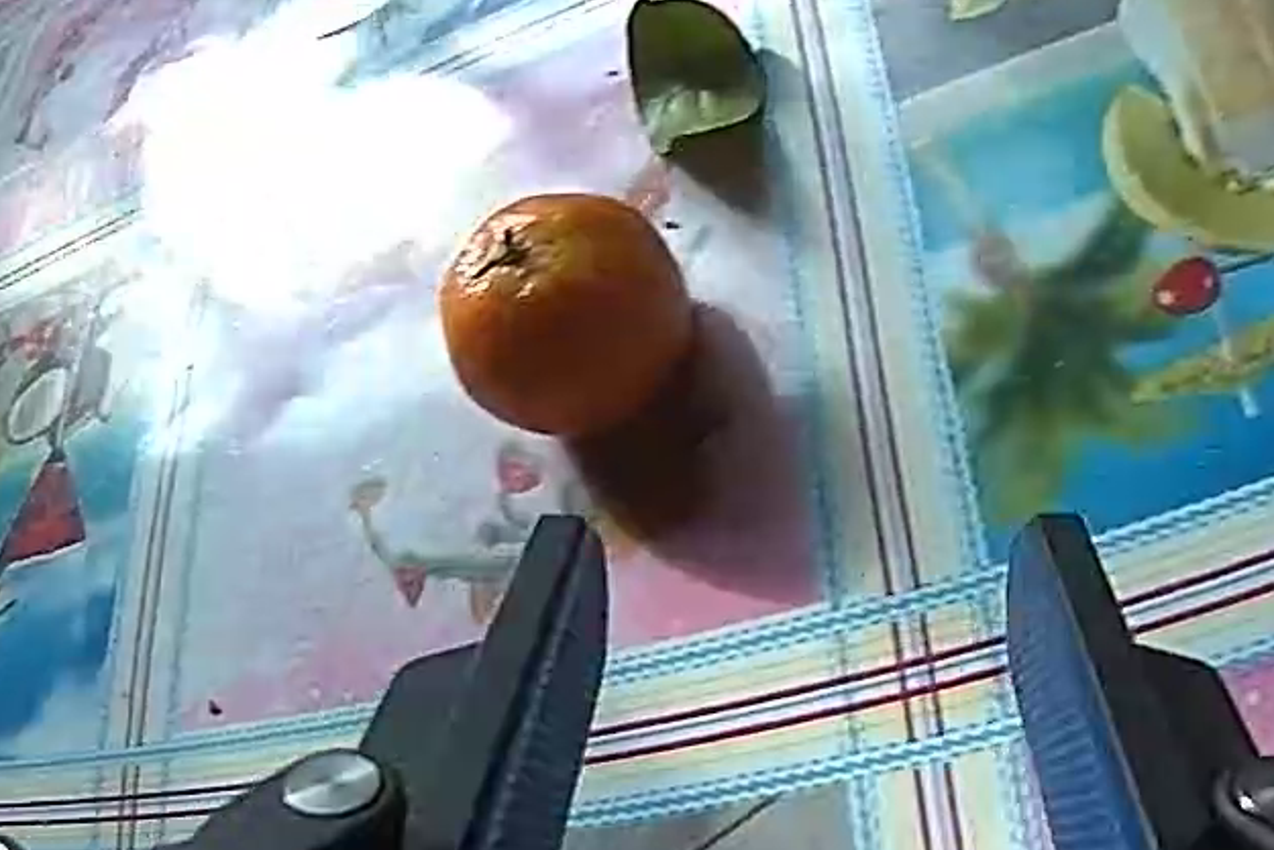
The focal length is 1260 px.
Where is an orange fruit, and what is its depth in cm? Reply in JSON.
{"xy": [559, 298], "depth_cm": 17.2}
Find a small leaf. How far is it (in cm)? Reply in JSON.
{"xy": [694, 68], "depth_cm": 22.7}
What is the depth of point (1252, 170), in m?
0.173
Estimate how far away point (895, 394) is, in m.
0.175
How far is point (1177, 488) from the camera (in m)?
0.151
